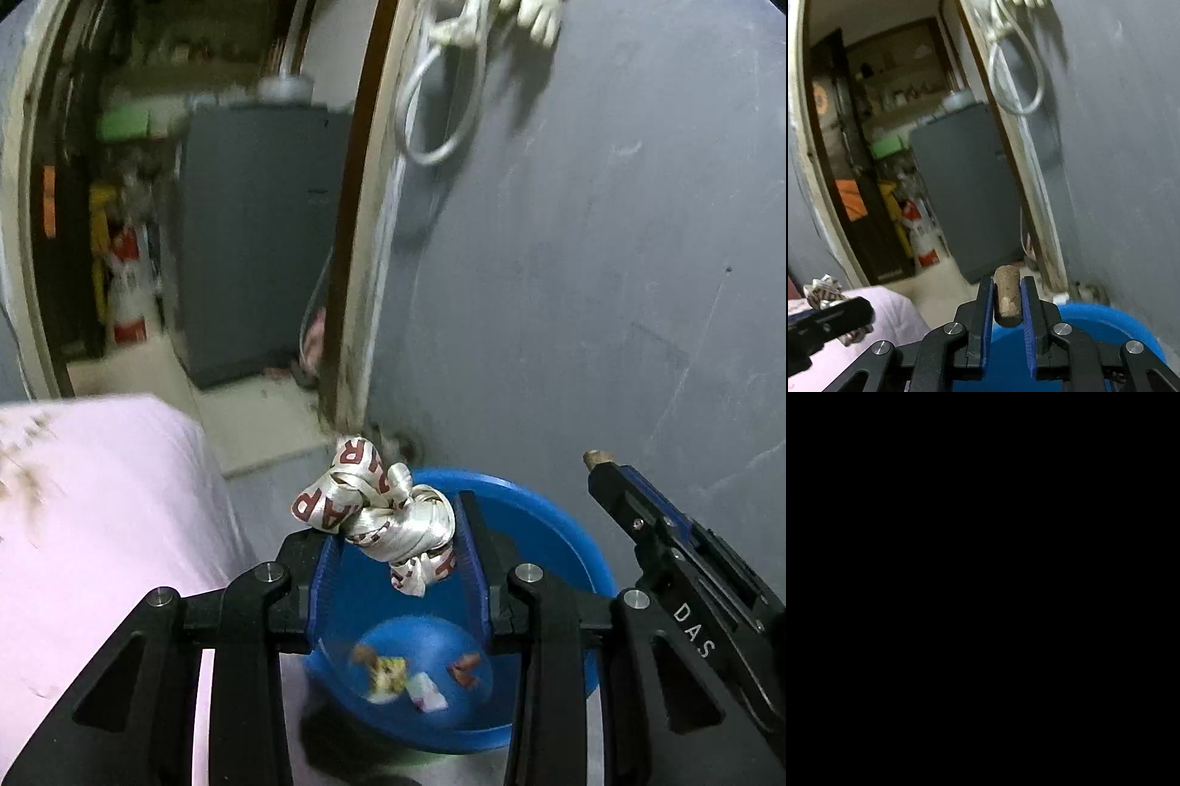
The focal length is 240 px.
<question>Looking at this photo, would you say the open doorway near (883,139) is nearer to the camera than point (1134,237)?</question>
<answer>Nope</answer>
<question>Checking: how far is the open doorway near (883,139) from the grey fridge near (967,189)?</question>
<answer>It's about 1064 mm.</answer>
<question>Compared with the grey fridge near (967,189), is point (1130,206) closer to the camera?</question>
<answer>Yep</answer>
<question>Who is nearer to the camera, point (1125,86) or point (1004,215)?</question>
<answer>That would be point (1125,86).</answer>
<question>What is the true 3D distance from point (927,48) to point (1134,237)?</question>
<answer>I get 2145 mm.</answer>
<question>depth from camera for point (1139,65)</question>
<answer>Looks like 341 mm.</answer>
